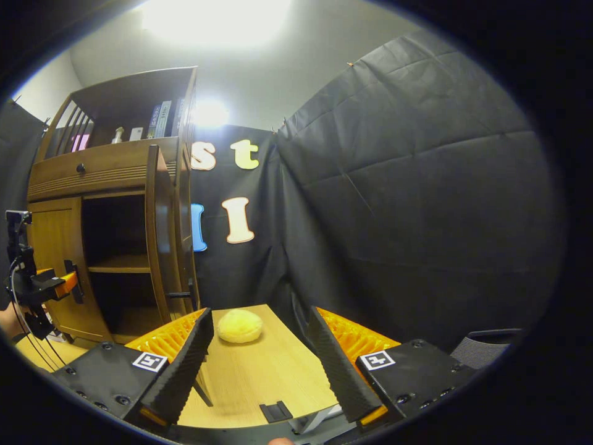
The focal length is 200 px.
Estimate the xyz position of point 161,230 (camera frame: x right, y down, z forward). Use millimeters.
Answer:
(-165, 10, 204)

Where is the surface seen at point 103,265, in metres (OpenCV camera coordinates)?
(-0.529, 0.137, 0.345)

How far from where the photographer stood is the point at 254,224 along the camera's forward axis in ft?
4.264

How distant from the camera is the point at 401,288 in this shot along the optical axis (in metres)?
0.551

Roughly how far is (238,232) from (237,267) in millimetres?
263

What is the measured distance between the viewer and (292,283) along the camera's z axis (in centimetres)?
114.7

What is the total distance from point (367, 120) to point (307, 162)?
47.8 cm

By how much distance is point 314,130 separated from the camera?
3.223ft

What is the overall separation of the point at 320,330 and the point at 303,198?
1.037 meters

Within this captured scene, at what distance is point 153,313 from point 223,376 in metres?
0.407

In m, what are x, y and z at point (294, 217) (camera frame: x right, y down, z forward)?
(-0.012, -0.035, 1.165)

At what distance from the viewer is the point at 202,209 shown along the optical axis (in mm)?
1127

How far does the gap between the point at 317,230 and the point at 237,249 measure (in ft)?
1.790

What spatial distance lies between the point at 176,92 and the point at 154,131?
0.797 ft

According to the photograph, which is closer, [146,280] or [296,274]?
[146,280]

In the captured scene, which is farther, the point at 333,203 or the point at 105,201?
the point at 333,203

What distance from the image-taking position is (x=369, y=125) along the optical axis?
25.18 inches

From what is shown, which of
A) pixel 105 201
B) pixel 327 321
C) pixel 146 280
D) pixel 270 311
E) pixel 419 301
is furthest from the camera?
pixel 270 311

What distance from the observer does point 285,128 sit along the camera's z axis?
1.318 metres

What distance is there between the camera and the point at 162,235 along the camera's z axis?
0.677 ft

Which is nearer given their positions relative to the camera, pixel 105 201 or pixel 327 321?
pixel 327 321

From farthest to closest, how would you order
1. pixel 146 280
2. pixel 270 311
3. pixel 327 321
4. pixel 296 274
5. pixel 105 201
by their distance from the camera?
pixel 296 274 → pixel 270 311 → pixel 146 280 → pixel 105 201 → pixel 327 321

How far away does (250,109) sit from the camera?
1413 millimetres
